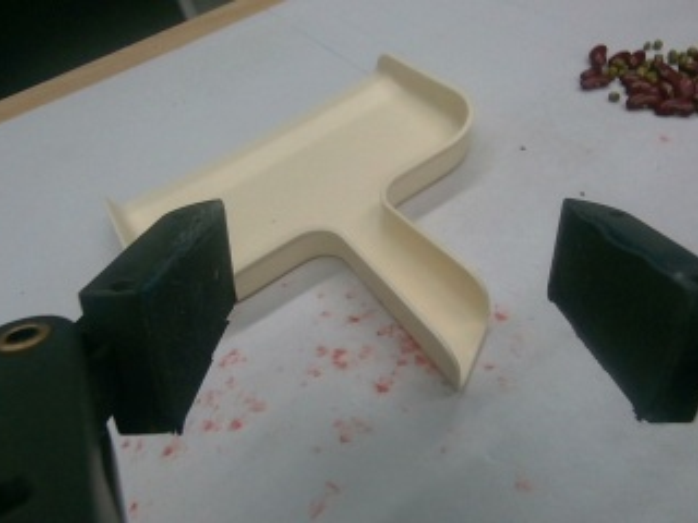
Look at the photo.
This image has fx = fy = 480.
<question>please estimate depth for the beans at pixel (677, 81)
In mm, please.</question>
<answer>231 mm.</answer>
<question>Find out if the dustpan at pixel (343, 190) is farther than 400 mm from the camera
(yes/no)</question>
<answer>No.</answer>
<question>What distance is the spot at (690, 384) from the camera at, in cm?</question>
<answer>7.5 cm.</answer>
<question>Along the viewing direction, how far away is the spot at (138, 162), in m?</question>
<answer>0.281 m.</answer>
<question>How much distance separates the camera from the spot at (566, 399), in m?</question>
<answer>0.148 m.</answer>
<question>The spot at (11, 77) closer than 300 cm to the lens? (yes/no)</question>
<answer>Yes.</answer>
